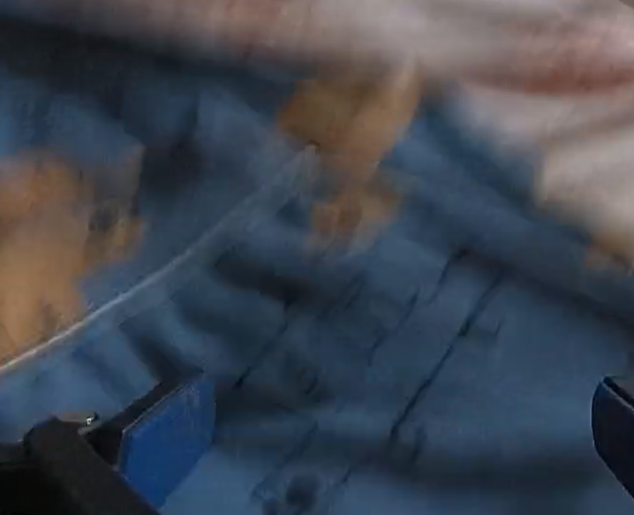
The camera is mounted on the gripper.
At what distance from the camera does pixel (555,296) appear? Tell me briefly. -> The distance from the camera to pixel (555,296) is 20.0cm.
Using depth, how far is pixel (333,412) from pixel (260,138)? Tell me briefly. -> Straight-line distance, pixel (333,412) to pixel (260,138): 11.2cm.
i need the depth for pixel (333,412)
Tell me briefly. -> The depth of pixel (333,412) is 15.9cm.
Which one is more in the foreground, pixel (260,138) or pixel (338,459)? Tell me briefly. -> Between pixel (260,138) and pixel (338,459), the one that comes first in depth is pixel (338,459).
